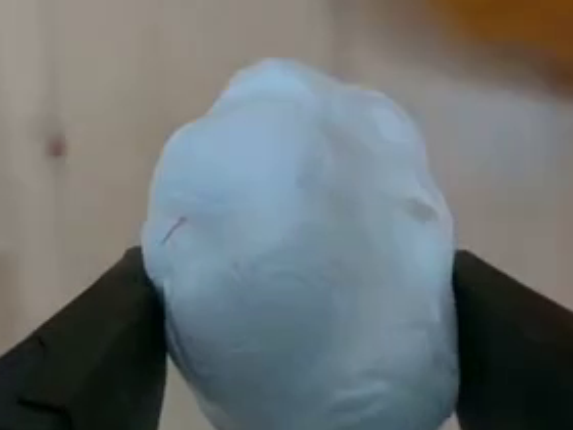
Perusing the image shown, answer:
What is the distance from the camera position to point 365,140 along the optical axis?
0.099 m

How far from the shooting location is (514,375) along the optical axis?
0.270 feet

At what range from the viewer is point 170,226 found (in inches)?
3.76

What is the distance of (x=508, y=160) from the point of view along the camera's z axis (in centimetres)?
15.8

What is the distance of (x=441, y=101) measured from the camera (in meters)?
0.158

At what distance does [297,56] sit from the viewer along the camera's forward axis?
15.9cm

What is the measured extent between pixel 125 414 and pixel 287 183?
3.6cm

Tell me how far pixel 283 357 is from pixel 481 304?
27mm

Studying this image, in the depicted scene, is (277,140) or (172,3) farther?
(172,3)

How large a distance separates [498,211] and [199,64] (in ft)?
0.260

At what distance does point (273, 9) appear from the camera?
0.159m

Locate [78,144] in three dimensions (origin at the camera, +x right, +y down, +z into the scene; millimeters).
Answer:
(-53, -18, 165)

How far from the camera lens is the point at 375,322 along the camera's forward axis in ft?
0.304

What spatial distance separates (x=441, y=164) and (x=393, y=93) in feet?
0.066

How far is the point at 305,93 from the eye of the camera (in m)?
0.100

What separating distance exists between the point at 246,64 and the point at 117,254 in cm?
5.8

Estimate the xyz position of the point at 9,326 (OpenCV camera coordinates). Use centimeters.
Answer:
(-7.3, 2.9, 17.1)

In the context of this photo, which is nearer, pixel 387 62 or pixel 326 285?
pixel 326 285

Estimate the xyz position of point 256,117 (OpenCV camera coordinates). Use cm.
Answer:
(-0.4, -1.4, 9.6)

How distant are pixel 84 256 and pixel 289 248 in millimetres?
93

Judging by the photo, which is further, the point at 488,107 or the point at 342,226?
the point at 488,107
